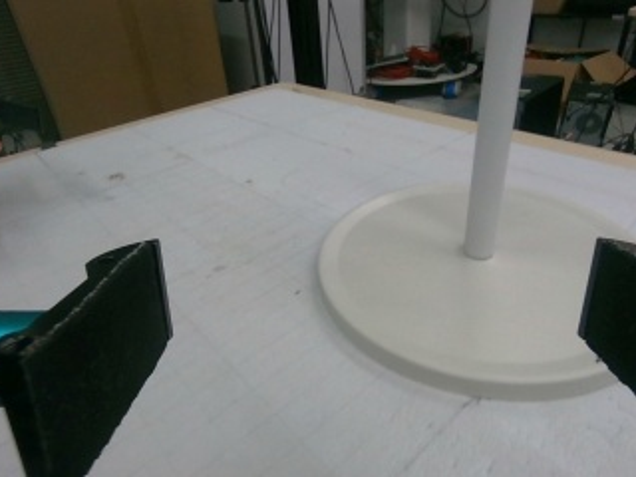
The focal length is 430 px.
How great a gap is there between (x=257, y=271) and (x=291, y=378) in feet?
0.325

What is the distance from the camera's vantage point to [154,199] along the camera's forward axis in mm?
419

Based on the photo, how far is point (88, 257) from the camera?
1.109 ft

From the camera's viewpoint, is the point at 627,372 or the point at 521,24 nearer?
the point at 627,372

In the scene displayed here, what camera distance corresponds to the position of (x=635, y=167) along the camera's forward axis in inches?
15.02

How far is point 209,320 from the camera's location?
0.263 m

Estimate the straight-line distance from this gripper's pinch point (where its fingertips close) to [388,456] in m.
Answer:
0.110

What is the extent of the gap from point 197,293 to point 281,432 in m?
0.123

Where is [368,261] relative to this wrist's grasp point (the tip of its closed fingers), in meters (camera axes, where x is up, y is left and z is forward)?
(-0.008, -0.021, 0.166)

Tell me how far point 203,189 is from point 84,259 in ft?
0.425

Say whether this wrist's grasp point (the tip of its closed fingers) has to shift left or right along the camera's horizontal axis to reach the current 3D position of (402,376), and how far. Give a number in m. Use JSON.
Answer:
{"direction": "right", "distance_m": 0.031}

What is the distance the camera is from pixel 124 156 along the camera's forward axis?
53.4cm

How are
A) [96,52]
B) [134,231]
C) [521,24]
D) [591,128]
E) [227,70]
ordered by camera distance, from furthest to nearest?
[227,70]
[96,52]
[591,128]
[134,231]
[521,24]

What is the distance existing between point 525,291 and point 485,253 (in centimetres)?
3.8

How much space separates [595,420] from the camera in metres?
0.184

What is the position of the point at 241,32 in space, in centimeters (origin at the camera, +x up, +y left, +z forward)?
(104.3, 38.7, 218.8)

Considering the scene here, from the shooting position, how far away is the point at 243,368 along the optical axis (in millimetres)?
229

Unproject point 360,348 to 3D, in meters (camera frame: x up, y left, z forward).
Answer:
(-0.059, -0.023, 0.233)

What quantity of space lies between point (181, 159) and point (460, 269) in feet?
1.181

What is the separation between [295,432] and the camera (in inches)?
7.63

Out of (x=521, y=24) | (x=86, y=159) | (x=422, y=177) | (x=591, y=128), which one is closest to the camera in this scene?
(x=521, y=24)

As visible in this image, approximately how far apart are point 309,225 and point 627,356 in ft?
0.925

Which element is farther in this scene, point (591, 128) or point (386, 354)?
point (591, 128)

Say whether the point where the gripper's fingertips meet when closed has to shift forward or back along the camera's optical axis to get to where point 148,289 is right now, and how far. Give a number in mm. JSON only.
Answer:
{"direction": "back", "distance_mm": 25}

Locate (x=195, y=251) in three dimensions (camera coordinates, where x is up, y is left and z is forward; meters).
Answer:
(-0.010, 0.093, 0.331)

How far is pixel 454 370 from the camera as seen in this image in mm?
200
